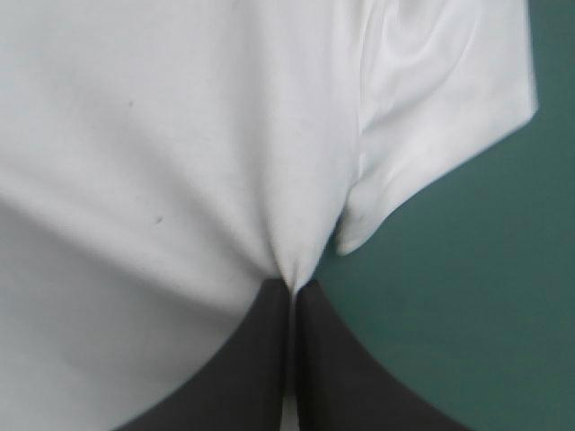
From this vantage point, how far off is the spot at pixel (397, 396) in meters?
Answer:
0.069 meters.
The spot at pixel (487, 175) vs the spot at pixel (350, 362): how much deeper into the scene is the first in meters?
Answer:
0.205 meters.
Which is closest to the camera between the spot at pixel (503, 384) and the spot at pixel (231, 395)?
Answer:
The spot at pixel (231, 395).
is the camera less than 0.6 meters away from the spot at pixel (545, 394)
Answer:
Yes.
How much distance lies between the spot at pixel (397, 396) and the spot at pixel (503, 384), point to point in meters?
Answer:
0.241 meters.
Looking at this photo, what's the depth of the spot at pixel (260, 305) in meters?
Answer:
0.100 meters.
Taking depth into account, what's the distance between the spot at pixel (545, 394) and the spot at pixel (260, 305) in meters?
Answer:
0.248 meters.
